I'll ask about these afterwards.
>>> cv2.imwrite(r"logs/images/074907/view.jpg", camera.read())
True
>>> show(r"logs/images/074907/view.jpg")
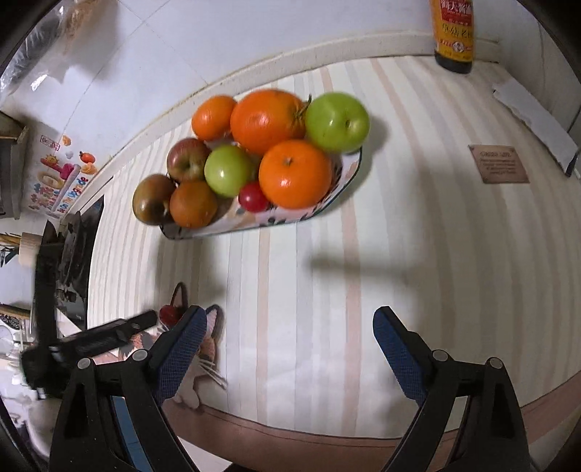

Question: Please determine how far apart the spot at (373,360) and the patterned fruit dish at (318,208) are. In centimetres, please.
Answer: 13.2 centimeters

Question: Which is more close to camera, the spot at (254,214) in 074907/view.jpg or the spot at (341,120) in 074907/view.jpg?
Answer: The spot at (341,120) in 074907/view.jpg

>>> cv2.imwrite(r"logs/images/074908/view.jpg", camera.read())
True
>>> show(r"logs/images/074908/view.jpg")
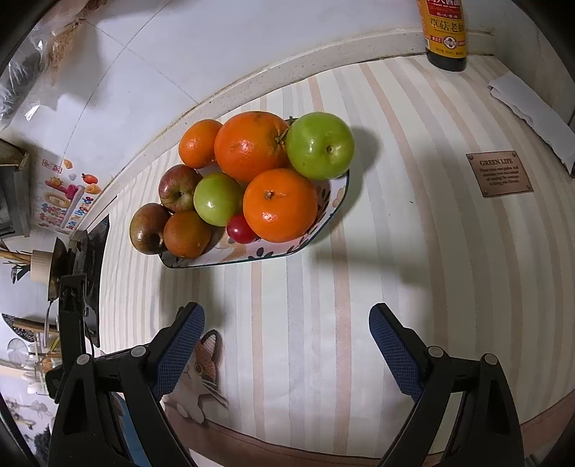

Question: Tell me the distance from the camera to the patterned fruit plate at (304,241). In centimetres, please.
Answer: 17.4 centimeters

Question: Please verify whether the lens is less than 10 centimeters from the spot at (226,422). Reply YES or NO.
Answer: NO

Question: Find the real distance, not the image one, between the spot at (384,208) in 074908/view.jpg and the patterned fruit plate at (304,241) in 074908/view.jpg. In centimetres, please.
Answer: 7.6 centimeters

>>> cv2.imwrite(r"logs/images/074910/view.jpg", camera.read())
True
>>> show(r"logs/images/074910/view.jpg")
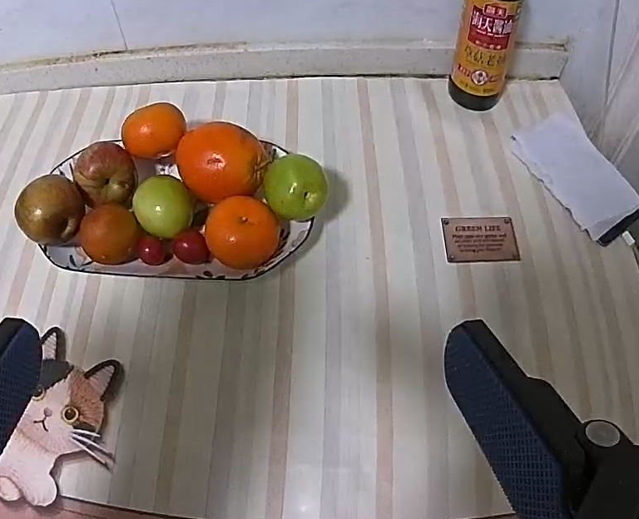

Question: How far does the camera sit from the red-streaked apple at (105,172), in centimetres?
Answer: 42.4 centimeters

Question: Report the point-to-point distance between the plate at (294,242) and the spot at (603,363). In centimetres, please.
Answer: 30.0 centimeters

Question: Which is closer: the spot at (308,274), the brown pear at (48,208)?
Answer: The brown pear at (48,208)

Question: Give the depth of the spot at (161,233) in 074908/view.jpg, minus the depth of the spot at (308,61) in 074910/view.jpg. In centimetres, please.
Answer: -32.9 centimeters

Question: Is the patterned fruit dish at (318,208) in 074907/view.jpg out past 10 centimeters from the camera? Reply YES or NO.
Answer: YES

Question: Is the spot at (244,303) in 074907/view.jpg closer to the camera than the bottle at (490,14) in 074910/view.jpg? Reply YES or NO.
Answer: YES

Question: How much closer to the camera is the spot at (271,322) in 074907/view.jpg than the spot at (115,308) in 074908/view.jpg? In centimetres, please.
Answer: 16.3 centimeters

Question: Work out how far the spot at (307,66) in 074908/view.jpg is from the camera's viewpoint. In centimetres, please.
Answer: 24.9 centimeters

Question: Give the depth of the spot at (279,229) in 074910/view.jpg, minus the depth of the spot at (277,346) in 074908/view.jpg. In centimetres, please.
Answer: 27.1 centimeters

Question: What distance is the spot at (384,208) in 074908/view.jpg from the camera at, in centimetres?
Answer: 17.7 centimeters

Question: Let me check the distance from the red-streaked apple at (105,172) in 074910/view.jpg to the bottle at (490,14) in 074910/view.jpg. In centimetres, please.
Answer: 39.3 centimeters

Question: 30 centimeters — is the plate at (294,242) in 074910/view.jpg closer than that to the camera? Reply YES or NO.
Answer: NO

